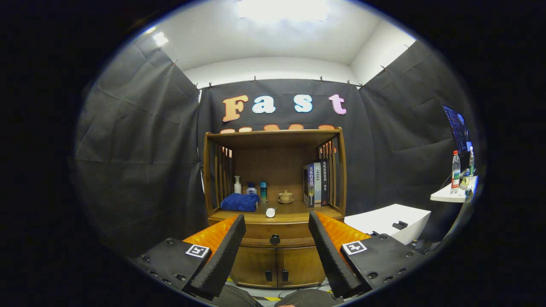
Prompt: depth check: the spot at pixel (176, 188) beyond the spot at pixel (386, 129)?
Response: No.

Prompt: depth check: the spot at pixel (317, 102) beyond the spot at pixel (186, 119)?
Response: Yes.

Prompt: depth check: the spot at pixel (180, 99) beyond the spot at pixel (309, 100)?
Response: No.

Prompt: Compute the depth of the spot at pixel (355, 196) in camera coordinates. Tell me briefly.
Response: Along the camera's viewing axis, the spot at pixel (355, 196) is 1279mm out.

